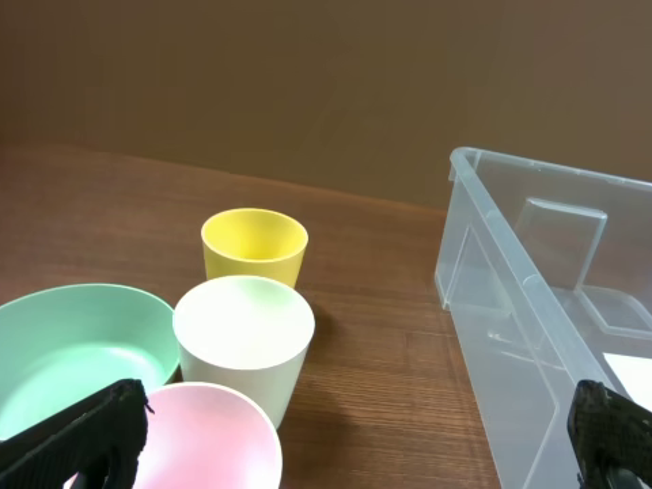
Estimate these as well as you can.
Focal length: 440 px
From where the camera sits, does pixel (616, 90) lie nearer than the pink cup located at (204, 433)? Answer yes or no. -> No.
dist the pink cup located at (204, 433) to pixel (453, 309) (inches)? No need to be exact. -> Around 10 in.
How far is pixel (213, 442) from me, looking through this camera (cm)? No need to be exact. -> Roughly 21 cm from the viewpoint.
